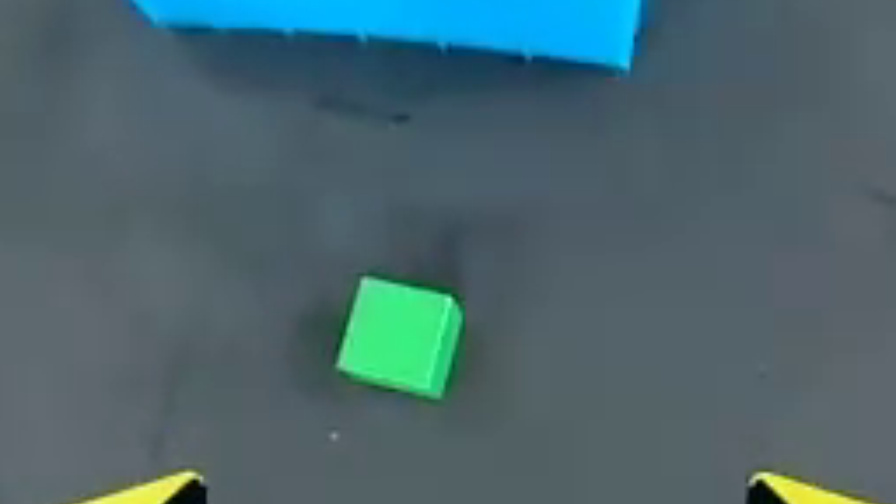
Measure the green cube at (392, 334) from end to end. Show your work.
True size ~ 3.3 cm
Endpoints: (347, 322), (452, 350)
Size in the image = sqrt((452 - 347)**2 + (350 - 322)**2) = 109 px
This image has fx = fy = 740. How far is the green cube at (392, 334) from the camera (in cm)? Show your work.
Depth = focal length * true size / size in the image = 740 * 3.3 / 109 = 22.4 cm
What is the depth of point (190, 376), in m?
0.249
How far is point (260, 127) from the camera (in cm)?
28.0
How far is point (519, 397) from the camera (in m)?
0.236
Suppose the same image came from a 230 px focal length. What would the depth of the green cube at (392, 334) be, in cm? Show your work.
Depth = focal length * true size / size in the image = 230 * 3.3 / 109 = 7.0 cm
